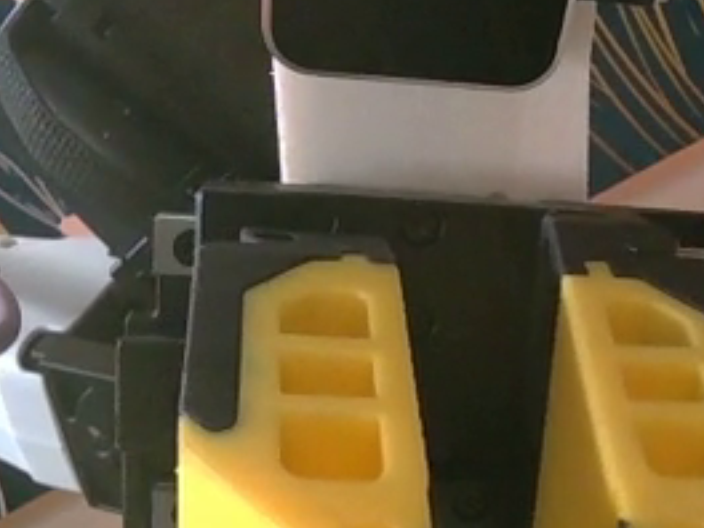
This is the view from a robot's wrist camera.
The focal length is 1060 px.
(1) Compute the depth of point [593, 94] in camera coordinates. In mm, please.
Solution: Its depth is about 706 mm.
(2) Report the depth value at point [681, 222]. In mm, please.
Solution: It's about 174 mm away.
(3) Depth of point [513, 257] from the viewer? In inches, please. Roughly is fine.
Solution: Its depth is about 6 in.
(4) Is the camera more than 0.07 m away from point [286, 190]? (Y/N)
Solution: Y.
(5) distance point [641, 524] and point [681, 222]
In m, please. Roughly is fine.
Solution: Somewhere around 0.08 m.
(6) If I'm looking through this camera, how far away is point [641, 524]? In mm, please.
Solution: Maybe 103 mm.
